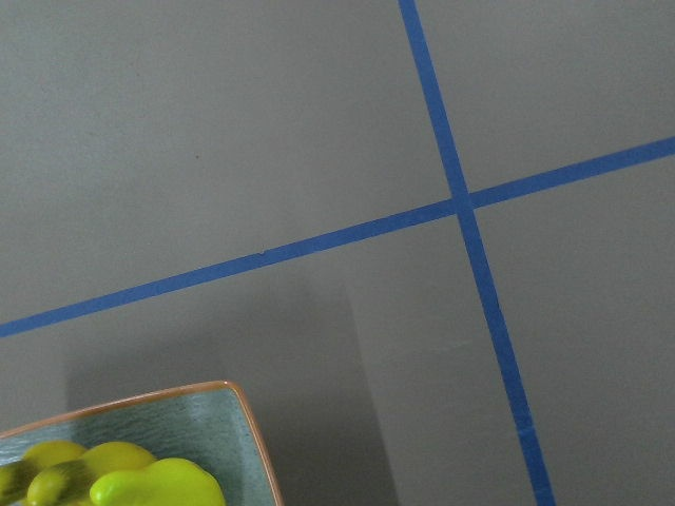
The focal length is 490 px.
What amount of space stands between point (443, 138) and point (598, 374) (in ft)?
0.546

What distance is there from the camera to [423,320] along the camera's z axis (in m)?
0.302

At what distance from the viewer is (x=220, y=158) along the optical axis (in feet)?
1.118

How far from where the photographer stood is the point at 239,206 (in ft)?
1.099

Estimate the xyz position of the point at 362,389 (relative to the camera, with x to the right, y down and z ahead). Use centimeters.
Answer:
(1.6, 8.4, 30.7)

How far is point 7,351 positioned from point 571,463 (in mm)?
394

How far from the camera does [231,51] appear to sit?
34.5cm

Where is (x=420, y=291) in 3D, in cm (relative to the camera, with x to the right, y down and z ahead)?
(5.1, 2.3, 30.4)

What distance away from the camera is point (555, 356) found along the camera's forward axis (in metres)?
0.284

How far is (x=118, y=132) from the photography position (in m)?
0.361

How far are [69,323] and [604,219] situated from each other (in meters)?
0.366

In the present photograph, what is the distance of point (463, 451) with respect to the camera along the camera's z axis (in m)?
0.291

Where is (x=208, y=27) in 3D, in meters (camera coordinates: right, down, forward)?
(-0.093, -0.163, 0.351)

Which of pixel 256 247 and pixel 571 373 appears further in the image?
pixel 256 247

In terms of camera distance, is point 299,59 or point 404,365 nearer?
point 404,365

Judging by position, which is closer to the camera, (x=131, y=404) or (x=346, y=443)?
(x=131, y=404)

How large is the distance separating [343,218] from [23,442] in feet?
0.772

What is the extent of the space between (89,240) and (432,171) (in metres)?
0.251

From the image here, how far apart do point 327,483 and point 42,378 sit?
223 mm

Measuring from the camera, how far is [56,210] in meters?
0.368

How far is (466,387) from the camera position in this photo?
0.963 feet
